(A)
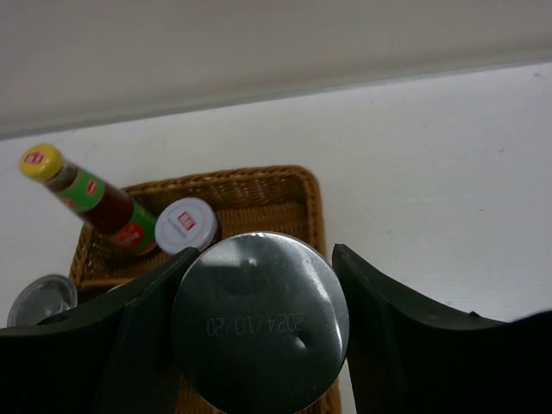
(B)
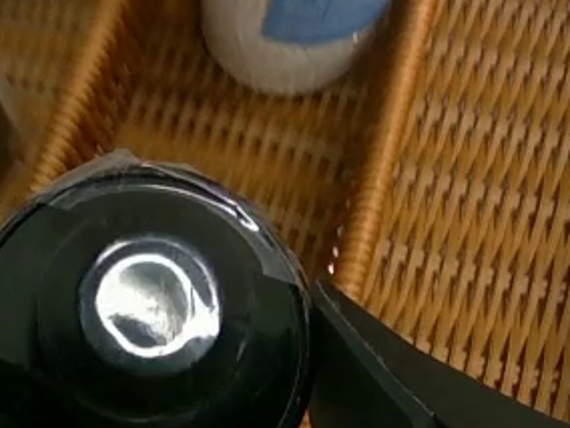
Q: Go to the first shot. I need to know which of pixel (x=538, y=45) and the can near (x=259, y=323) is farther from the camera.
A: pixel (x=538, y=45)
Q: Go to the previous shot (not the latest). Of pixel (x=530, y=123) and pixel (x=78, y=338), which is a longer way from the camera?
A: pixel (x=530, y=123)
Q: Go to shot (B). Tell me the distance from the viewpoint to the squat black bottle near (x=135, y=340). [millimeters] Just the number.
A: 115
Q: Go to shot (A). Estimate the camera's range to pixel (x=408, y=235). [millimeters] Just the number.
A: 389
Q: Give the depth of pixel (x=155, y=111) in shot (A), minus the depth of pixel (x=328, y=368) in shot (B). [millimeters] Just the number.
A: 466
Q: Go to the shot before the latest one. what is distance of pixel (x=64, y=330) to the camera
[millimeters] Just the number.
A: 61
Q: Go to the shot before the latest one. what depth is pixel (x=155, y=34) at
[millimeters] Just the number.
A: 472
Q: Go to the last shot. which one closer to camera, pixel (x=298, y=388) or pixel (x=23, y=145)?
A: pixel (x=298, y=388)
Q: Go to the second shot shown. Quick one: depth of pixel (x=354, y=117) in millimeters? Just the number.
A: 272
